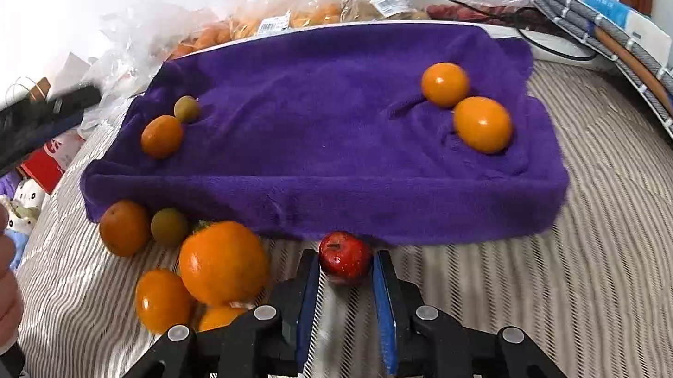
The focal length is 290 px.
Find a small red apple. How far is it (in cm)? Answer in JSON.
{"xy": [344, 254], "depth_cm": 11.1}
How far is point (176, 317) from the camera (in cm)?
11.1
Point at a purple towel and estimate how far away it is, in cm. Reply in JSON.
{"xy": [315, 135], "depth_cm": 19.6}
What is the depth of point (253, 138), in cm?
20.6
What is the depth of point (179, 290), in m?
0.12
